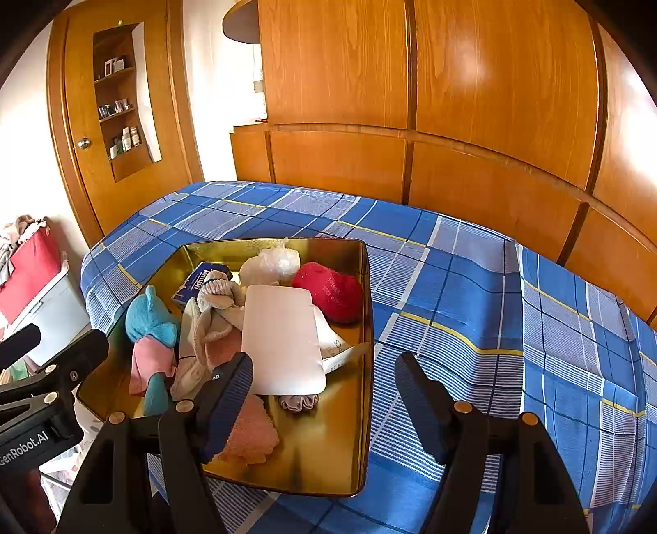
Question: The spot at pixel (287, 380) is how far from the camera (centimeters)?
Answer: 16.0

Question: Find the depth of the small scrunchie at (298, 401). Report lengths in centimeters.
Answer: 18.6

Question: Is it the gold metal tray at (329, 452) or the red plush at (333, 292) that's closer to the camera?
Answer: gold metal tray

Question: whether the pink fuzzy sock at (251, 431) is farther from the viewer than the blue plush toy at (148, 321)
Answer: No.

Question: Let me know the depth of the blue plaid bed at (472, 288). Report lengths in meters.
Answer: 0.302

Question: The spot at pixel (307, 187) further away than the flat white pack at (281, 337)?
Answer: Yes.

